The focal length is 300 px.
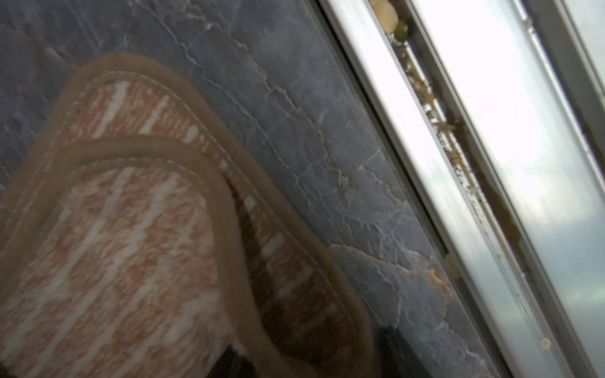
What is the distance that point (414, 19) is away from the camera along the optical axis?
0.251 feet

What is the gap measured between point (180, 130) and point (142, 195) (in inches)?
0.97

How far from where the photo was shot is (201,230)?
0.099m

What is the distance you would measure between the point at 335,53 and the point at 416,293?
71mm

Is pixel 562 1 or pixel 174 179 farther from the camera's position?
pixel 174 179

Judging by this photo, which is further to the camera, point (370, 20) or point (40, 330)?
point (40, 330)

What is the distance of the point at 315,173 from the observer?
9.1 cm

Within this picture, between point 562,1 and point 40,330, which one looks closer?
point 562,1

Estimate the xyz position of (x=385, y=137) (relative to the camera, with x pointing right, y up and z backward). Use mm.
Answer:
(24, 14, -84)

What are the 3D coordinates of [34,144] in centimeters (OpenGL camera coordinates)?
(-9.6, 1.5, -11.2)

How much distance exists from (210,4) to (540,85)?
0.094 m

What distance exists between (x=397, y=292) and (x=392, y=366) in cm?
1.9

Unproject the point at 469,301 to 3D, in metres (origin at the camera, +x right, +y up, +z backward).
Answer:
(0.050, -0.031, -0.087)

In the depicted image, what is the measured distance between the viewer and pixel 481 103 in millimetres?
77

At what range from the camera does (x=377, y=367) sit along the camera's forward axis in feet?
0.320

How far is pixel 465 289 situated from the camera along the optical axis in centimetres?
8.7

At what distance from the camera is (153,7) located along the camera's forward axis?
3.66 inches

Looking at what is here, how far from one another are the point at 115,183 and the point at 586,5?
140 mm

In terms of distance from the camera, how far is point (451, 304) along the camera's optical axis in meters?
0.088

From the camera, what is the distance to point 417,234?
3.42 inches

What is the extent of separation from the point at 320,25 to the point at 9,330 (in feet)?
0.495
